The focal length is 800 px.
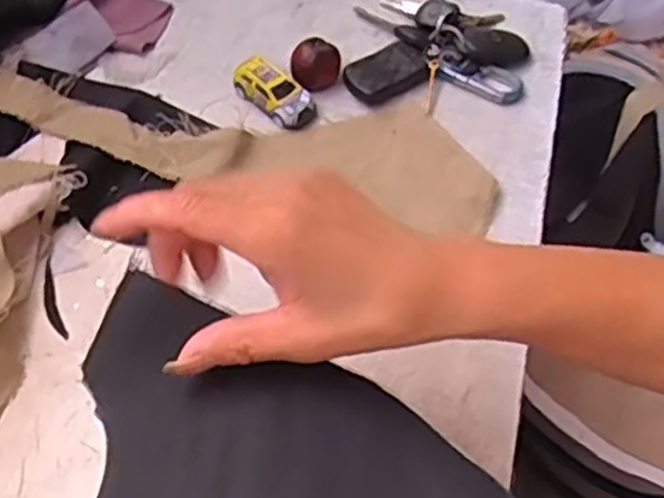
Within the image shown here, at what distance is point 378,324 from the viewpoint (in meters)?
0.31

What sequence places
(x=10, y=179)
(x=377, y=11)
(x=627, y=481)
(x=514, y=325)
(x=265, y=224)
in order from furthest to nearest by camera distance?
(x=627, y=481)
(x=377, y=11)
(x=10, y=179)
(x=514, y=325)
(x=265, y=224)

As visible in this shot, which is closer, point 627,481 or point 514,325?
point 514,325

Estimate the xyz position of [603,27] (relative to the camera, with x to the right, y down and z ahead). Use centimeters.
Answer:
(36.8, -30.3, 111.8)

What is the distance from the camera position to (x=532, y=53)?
1.946 feet

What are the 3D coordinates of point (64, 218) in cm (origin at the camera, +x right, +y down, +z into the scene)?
(-17.4, -2.0, 50.7)

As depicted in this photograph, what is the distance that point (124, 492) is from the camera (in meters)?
0.31

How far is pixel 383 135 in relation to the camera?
548 millimetres

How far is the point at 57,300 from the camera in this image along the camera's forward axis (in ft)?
1.58

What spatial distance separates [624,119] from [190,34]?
0.57m

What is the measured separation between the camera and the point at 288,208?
0.30 m

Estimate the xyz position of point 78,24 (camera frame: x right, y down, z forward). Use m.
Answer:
(-0.187, -0.166, 0.577)

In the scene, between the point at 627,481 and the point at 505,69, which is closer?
the point at 505,69

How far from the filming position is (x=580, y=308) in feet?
1.10

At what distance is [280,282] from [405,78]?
0.954 feet

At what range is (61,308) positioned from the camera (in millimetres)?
479

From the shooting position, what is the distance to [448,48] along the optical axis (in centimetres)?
57.2

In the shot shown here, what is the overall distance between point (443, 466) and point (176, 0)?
442 mm

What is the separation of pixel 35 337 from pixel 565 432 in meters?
0.48

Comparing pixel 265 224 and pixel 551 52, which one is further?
pixel 551 52

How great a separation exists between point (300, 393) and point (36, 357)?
0.21 meters

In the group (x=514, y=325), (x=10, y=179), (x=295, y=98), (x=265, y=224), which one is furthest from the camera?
(x=295, y=98)

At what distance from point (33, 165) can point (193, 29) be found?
0.17 meters
